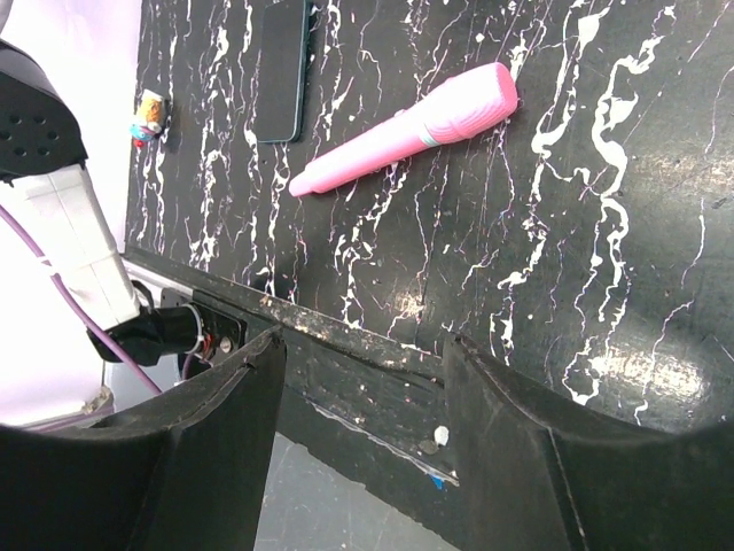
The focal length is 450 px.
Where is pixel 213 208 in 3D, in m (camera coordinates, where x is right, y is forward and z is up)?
(-0.199, 0.581, 0.093)

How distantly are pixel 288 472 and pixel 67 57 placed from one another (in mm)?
685

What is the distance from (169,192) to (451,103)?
484 millimetres

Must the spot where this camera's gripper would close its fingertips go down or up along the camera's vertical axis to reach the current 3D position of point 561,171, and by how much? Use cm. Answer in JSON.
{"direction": "up", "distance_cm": 9.5}

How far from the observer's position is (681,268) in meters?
0.270

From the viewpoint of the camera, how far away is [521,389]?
94 mm

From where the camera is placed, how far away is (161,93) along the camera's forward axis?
66.2 centimetres

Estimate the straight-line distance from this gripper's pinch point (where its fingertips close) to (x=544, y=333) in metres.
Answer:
0.217

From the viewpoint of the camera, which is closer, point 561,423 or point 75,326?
point 561,423

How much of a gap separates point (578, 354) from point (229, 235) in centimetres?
41.8

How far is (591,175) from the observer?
300 millimetres

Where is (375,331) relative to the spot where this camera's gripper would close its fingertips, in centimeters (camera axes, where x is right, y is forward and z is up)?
(0.9, 27.1, -2.8)

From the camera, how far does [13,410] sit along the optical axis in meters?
0.721

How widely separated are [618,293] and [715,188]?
0.262ft

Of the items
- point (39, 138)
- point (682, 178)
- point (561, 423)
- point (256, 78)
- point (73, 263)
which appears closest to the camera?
point (561, 423)

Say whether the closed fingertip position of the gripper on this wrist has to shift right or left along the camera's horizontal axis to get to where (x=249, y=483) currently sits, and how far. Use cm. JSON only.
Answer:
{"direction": "left", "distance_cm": 2.6}

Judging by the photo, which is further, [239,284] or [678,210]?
[239,284]

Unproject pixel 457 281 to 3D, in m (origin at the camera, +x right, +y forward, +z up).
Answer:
(0.072, 0.365, -0.001)

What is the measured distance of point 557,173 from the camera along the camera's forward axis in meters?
0.313

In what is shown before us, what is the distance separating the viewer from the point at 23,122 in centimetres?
29.4

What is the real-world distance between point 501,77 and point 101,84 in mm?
688

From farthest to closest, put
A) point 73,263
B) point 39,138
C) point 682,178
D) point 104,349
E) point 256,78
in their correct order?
point 256,78 → point 104,349 → point 73,263 → point 39,138 → point 682,178

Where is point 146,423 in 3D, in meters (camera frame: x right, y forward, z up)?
(-0.036, 0.073, -0.023)

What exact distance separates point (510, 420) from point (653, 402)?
259mm

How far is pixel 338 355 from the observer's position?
1.494ft

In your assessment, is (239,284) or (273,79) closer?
(273,79)

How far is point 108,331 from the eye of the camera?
0.474 meters
